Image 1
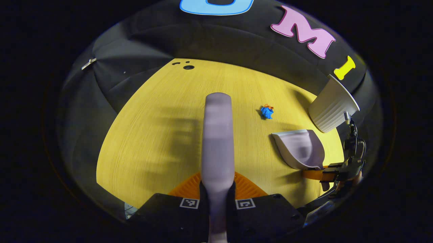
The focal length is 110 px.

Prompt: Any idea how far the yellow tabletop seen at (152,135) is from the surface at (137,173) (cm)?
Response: 11.0 centimetres

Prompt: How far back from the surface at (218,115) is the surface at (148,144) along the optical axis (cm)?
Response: 8.0 centimetres

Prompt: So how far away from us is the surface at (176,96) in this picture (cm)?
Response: 30.3 centimetres

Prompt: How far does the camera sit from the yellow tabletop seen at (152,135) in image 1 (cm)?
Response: 22.2 centimetres

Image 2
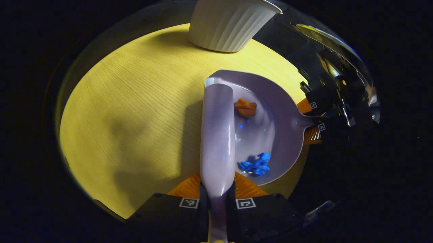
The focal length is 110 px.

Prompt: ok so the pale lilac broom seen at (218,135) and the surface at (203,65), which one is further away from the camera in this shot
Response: The surface at (203,65)

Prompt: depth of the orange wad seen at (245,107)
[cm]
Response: 17.7 centimetres

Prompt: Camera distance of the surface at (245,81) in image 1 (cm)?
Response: 40.8 centimetres

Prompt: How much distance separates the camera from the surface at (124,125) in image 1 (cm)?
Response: 22.1 centimetres

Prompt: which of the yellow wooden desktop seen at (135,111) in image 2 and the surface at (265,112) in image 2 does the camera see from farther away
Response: The surface at (265,112) in image 2

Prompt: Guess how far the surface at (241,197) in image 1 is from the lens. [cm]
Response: 7.5 centimetres

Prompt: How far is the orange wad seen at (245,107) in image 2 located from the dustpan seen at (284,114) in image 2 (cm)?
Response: 9.4 centimetres

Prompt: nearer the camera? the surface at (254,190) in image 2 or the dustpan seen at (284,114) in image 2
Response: The surface at (254,190) in image 2

